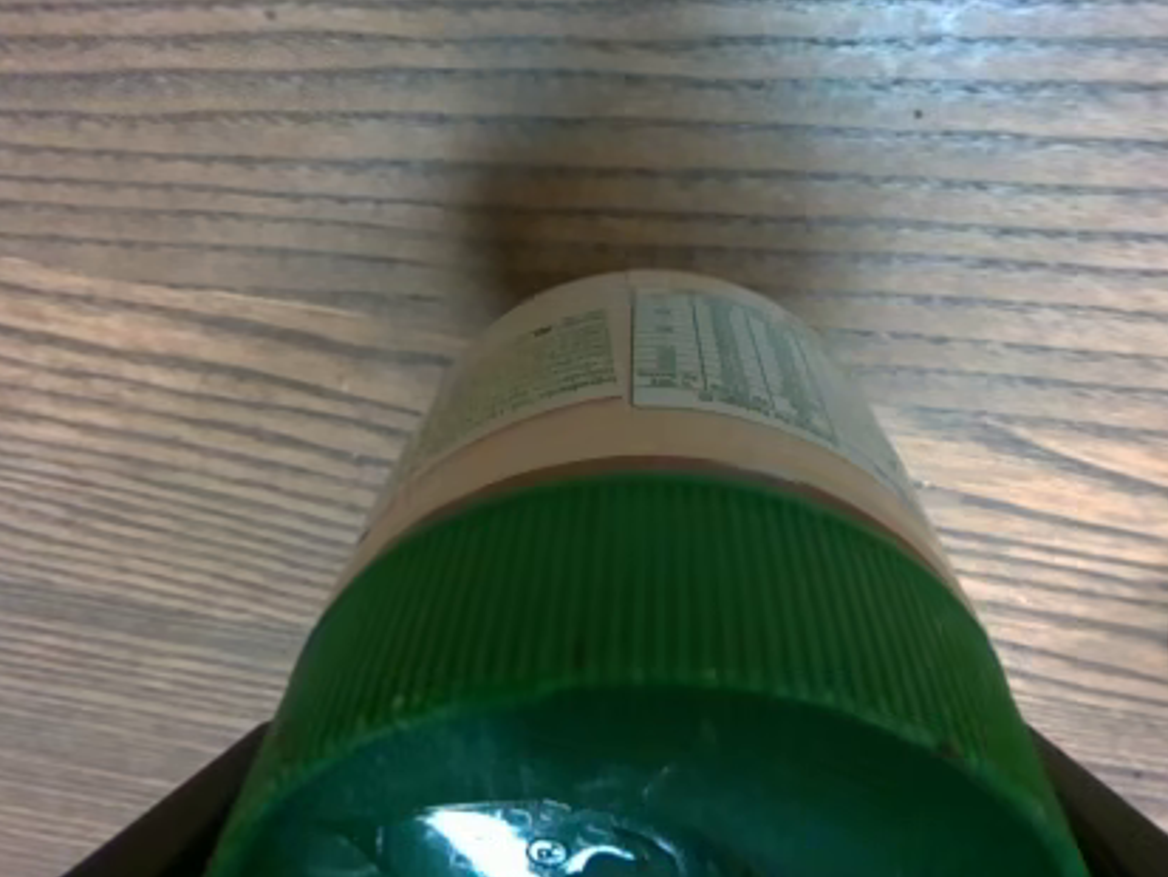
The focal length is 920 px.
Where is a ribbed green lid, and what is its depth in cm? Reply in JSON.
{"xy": [654, 666], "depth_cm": 5.5}
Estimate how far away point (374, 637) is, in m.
0.064
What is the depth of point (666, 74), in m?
0.154
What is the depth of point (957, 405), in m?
0.172
